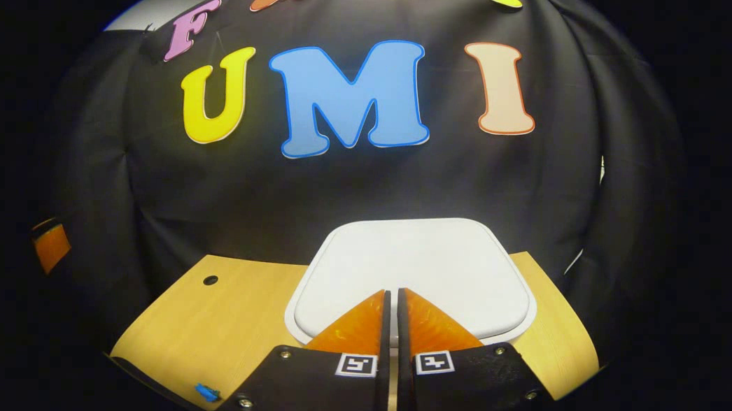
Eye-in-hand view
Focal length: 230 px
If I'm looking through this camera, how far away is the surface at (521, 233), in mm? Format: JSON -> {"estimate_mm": 533}
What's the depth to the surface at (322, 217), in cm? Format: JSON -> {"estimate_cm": 54.9}
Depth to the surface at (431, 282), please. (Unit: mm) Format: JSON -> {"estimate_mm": 176}
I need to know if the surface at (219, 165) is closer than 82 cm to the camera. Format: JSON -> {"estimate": true}
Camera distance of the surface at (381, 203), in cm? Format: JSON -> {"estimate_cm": 52.4}
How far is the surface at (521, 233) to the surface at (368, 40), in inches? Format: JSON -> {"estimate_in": 27.7}
